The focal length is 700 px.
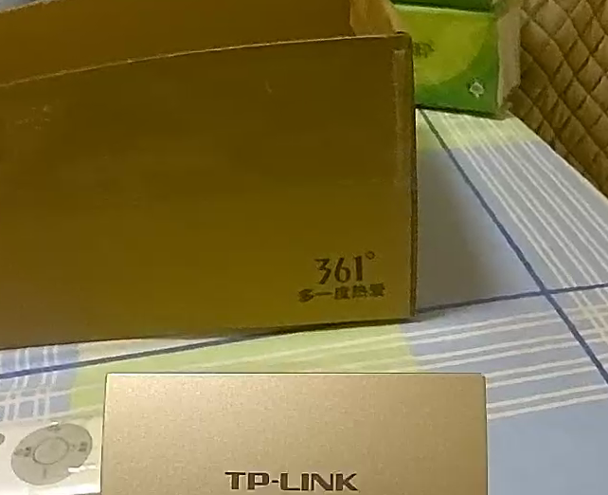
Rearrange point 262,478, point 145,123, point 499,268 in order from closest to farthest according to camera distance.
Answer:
point 262,478 < point 145,123 < point 499,268

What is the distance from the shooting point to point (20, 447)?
0.240 meters

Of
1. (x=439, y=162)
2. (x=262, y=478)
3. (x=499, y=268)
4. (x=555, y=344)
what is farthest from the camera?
(x=439, y=162)

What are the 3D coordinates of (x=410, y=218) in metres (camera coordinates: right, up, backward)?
(0.042, 0.012, -0.283)

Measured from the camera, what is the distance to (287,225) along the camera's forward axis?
0.283 m

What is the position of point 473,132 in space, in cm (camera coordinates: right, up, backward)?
(12.1, 8.5, -49.8)

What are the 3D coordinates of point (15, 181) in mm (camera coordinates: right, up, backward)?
(-114, 30, -268)

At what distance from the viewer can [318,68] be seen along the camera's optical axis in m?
0.250

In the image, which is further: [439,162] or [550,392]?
[439,162]

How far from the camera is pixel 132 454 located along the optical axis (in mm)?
132

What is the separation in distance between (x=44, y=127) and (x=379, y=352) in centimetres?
16.3

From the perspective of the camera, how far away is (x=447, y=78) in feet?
1.686

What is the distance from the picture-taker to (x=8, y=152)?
260 mm

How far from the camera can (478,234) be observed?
14.65 inches

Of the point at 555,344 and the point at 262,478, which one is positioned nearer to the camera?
the point at 262,478

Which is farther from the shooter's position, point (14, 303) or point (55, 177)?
point (14, 303)

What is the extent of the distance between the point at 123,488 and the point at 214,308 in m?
0.177

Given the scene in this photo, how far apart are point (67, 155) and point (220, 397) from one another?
0.526 feet

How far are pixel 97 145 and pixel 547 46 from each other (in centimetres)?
53.1

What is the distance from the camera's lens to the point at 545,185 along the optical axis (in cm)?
41.8

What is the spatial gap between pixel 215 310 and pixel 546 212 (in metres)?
0.201

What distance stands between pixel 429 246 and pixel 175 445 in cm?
25.0

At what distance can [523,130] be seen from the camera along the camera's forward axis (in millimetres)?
499
